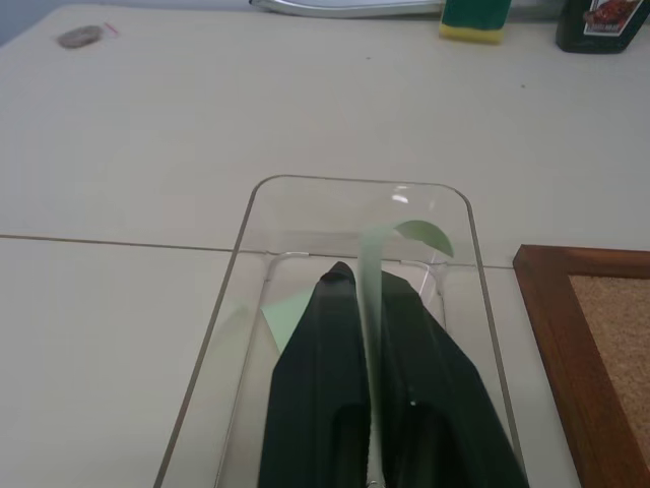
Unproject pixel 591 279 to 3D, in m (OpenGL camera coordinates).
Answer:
(0.144, -0.017, -0.214)

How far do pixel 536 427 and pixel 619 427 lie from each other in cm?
3.1

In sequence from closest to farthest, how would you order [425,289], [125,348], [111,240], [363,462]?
[363,462] → [125,348] → [425,289] → [111,240]

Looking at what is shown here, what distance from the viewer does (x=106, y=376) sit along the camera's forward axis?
7.36 inches

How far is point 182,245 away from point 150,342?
65mm

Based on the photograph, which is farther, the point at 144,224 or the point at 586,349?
the point at 144,224

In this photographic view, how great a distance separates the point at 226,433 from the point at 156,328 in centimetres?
6.6

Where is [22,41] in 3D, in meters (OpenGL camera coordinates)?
(-0.354, 0.242, -0.462)

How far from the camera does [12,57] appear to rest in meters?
0.433

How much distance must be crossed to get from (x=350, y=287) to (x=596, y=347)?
169mm

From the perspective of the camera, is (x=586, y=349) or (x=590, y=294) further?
(x=590, y=294)

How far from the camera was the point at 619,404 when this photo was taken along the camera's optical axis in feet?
0.552

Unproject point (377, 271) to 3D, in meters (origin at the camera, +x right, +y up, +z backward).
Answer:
(0.011, -0.005, -0.087)

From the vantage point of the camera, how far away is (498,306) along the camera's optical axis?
0.211 meters

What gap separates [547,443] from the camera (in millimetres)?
164

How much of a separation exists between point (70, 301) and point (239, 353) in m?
0.100

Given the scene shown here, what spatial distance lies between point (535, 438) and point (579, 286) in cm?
8.9

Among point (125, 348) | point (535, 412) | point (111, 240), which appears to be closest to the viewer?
point (535, 412)

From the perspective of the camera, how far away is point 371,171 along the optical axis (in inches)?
11.55

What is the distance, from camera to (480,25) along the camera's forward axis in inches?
17.20

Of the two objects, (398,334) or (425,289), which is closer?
(398,334)

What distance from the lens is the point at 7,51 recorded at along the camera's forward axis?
0.444 meters

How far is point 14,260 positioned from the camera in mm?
234
